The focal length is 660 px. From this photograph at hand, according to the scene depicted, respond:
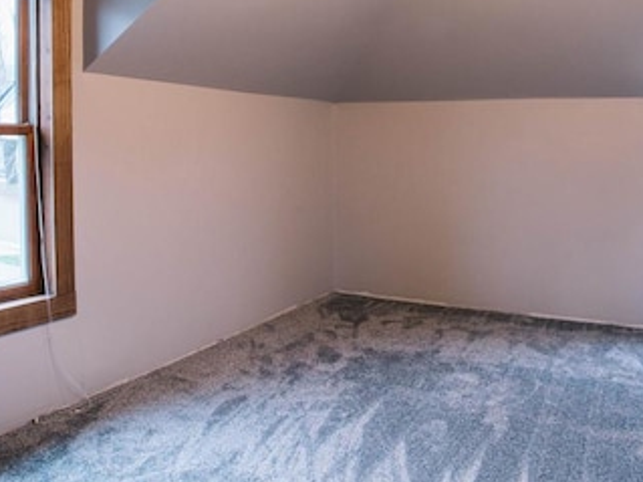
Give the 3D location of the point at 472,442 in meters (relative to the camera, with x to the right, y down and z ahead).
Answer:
(0.62, 0.81, 2.76)

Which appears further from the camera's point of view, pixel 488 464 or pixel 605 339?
pixel 605 339

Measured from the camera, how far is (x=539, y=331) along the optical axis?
4.26 meters

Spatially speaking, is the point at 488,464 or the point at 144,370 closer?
the point at 488,464

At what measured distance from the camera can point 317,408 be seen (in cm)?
309

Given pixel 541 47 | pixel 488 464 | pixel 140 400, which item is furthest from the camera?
pixel 541 47

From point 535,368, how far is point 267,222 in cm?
192

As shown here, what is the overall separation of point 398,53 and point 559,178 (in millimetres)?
1391

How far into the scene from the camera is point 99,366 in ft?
10.7

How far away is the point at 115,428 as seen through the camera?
2.88m

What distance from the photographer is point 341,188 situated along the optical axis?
5229 millimetres

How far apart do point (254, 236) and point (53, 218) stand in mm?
1599

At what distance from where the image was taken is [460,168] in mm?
4744

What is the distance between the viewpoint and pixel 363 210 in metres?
5.17

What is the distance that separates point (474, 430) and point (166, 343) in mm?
1710

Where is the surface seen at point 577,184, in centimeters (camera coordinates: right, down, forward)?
(173, -39, 439)

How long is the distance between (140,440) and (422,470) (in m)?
1.13

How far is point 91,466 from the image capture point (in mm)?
2566

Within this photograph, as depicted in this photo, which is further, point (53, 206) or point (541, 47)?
point (541, 47)

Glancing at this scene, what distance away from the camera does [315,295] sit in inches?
201

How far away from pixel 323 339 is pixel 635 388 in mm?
1738

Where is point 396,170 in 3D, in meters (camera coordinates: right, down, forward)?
(0.57, -0.55, 4.99)

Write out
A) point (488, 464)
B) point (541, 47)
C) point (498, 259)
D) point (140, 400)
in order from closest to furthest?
1. point (488, 464)
2. point (140, 400)
3. point (541, 47)
4. point (498, 259)
